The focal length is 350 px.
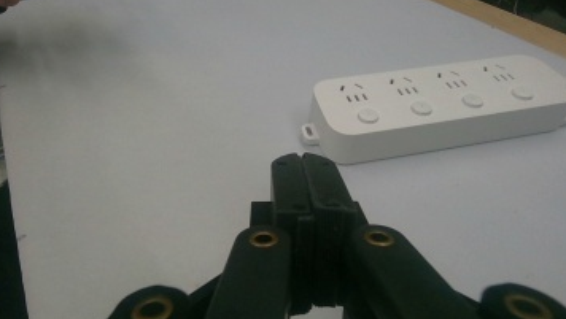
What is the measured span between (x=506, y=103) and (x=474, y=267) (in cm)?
13.1

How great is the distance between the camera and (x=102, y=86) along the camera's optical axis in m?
0.324

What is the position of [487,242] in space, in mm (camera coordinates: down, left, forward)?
(52, -127, 222)

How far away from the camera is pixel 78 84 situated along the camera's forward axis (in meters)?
0.324

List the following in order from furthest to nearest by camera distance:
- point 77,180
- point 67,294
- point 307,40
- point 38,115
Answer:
point 307,40 → point 38,115 → point 77,180 → point 67,294

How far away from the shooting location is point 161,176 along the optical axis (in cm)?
24.9

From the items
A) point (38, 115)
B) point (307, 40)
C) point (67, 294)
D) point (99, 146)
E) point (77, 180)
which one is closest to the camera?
point (67, 294)

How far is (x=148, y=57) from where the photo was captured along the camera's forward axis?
36.0 centimetres

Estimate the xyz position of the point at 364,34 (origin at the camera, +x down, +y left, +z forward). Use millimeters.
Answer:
(-144, -93, 401)

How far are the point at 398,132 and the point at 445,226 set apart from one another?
70 mm

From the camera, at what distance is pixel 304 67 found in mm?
352

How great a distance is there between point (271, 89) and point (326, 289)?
0.265 m

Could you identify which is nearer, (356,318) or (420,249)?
(356,318)

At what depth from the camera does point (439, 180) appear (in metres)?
0.255

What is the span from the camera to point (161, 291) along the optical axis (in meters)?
0.060

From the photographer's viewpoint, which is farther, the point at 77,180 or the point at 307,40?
the point at 307,40

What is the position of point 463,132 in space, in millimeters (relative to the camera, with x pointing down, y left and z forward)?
(-20, -135, 266)

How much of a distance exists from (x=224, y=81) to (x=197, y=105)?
0.138 ft

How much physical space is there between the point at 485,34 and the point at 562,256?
0.279 metres

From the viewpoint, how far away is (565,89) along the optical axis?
0.914 feet

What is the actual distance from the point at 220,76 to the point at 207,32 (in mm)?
95

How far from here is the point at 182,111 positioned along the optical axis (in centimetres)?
30.0

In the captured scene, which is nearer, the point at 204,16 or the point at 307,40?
the point at 307,40
